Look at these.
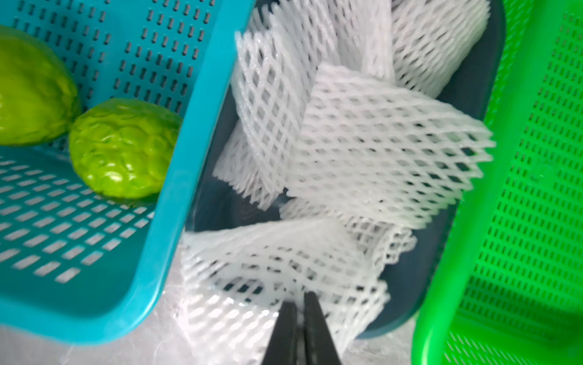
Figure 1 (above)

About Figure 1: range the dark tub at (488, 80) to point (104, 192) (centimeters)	25
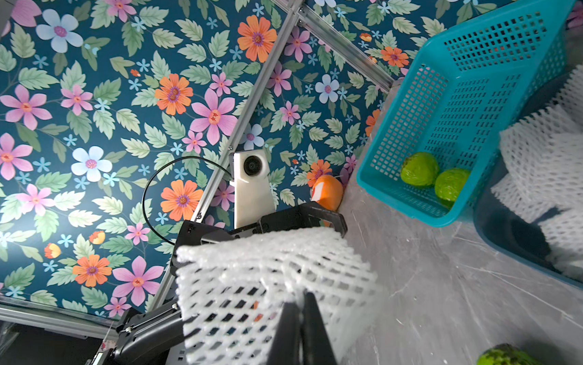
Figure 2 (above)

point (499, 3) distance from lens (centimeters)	40
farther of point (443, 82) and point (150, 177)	point (150, 177)
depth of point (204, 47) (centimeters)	63
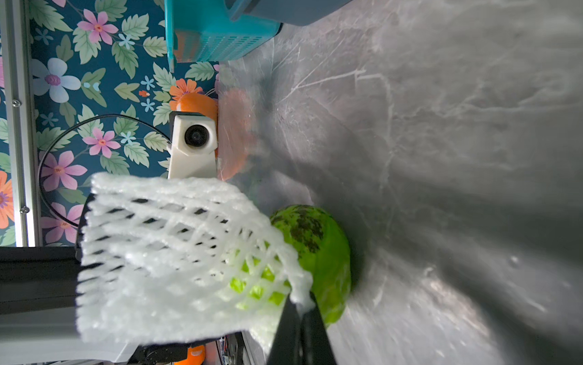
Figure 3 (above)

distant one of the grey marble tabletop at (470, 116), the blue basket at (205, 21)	blue basket
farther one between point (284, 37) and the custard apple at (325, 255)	point (284, 37)
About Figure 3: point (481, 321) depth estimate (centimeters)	9
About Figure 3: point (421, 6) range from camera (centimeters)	10
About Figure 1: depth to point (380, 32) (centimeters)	13
